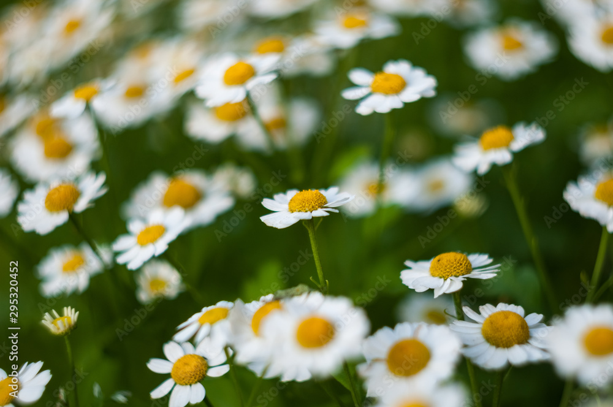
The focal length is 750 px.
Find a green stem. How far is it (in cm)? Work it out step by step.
Pixel: (530, 236)
Edge pixels: (506, 167), (555, 310)
Span in pixels = √((555 − 506)² + (310 − 167)²) = 151 px
Real span ≈ 3.1 cm
Depth = focal length × real span ÷ span in pixels = 750 × 3.1 ÷ 151 = 15.4 cm
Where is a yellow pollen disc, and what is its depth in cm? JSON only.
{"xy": [505, 329], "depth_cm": 11.8}
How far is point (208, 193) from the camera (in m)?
0.17
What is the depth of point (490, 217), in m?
0.21
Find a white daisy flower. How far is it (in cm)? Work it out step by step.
Pixel: (182, 196)
Edge pixels: (130, 196), (233, 198)
Span in pixels = √((233 − 130)² + (198 − 196)²) = 103 px
Real span ≈ 2.4 cm
Depth = focal length × real span ÷ span in pixels = 750 × 2.4 ÷ 103 = 17.5 cm
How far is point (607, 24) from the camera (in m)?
0.20
